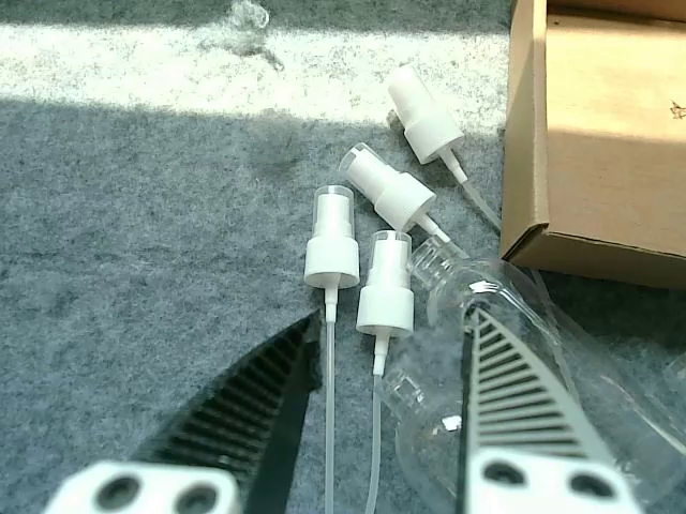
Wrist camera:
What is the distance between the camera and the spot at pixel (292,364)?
11.5 centimeters
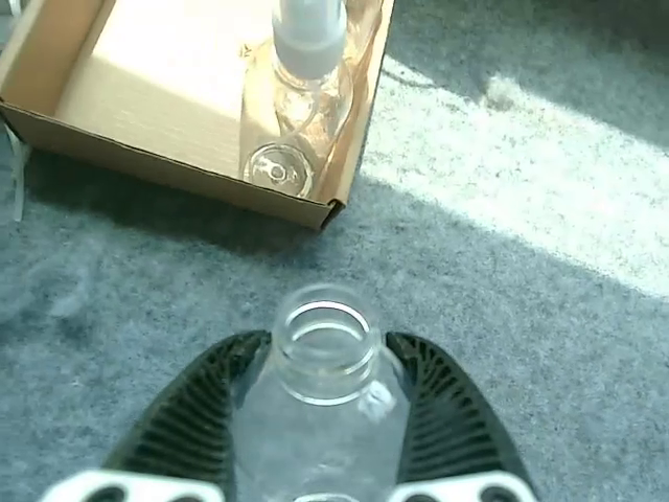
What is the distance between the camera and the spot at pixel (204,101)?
25.2 centimeters
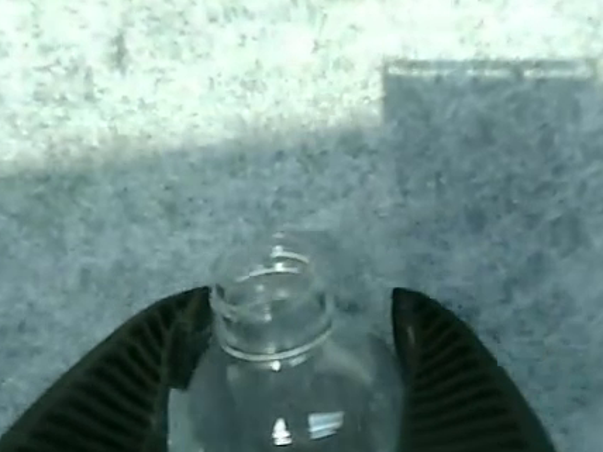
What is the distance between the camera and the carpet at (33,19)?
10.6 centimeters
